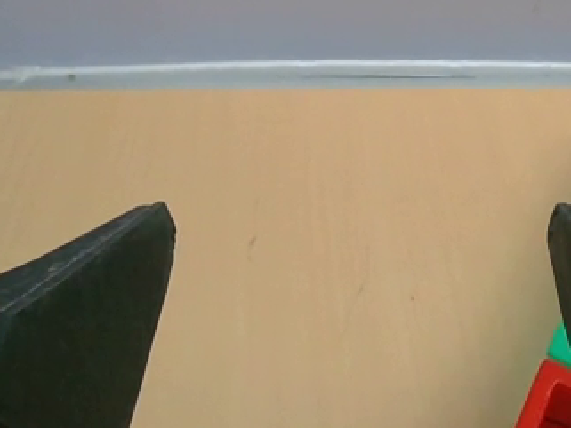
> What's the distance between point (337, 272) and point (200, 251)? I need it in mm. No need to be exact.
about 90 millimetres
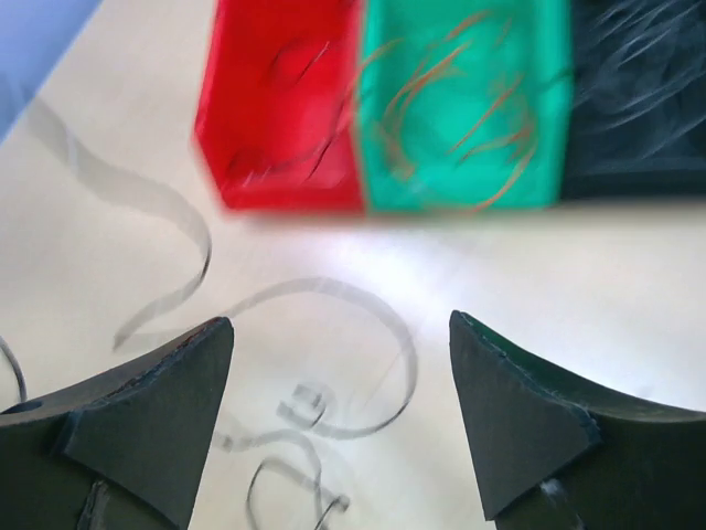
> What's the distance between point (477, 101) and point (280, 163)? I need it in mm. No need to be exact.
about 161 millimetres
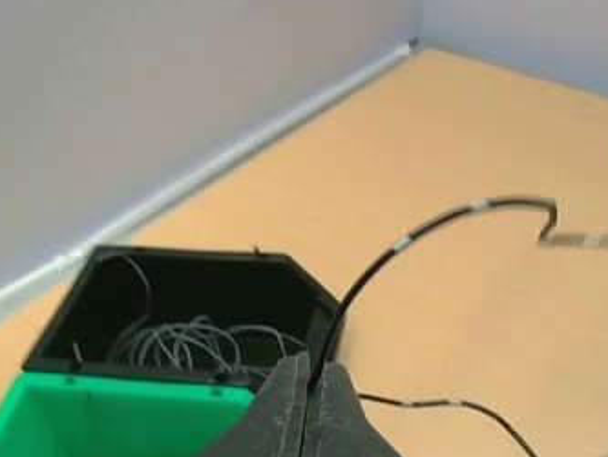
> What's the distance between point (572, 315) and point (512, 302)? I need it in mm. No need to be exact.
about 46 millimetres
